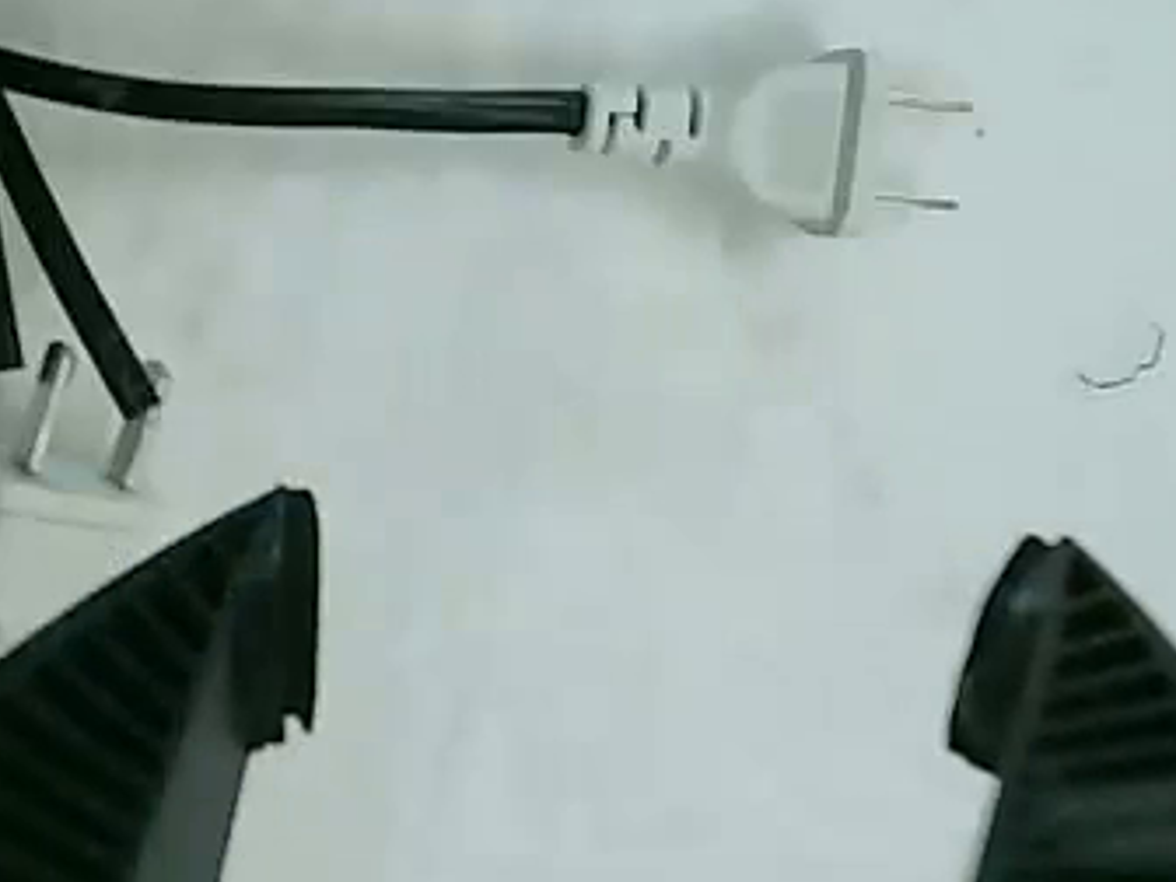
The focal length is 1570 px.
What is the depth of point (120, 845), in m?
0.093
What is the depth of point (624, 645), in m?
0.209
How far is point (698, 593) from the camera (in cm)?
21.1
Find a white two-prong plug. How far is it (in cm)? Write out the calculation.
Pixel: (792, 131)
Edges: (765, 72), (786, 214)
Apparent size = √((786 - 765)² + (214 - 72)²) = 144 px
Actual size ≈ 1.9 cm
Depth = focal length × actual size / apparent size = 1570 × 1.9 / 144 = 20.7 cm
